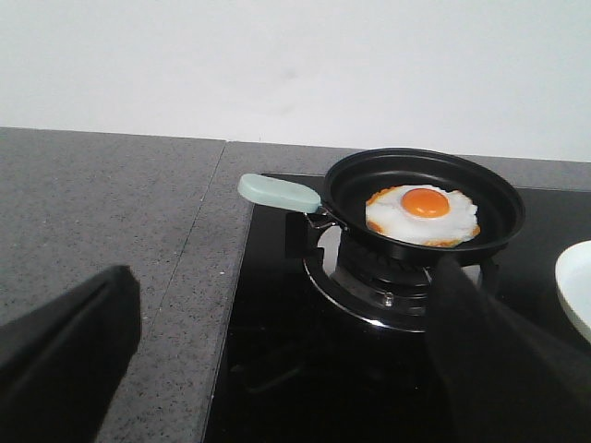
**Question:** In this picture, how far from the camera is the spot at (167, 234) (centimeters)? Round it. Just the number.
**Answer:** 47

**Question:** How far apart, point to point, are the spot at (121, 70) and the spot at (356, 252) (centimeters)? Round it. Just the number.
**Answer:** 43

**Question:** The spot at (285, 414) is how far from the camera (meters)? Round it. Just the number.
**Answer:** 0.30

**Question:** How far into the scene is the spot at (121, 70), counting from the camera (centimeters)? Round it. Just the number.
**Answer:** 62

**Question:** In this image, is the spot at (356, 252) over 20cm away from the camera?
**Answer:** Yes.

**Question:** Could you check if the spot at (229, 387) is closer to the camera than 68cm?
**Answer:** Yes.

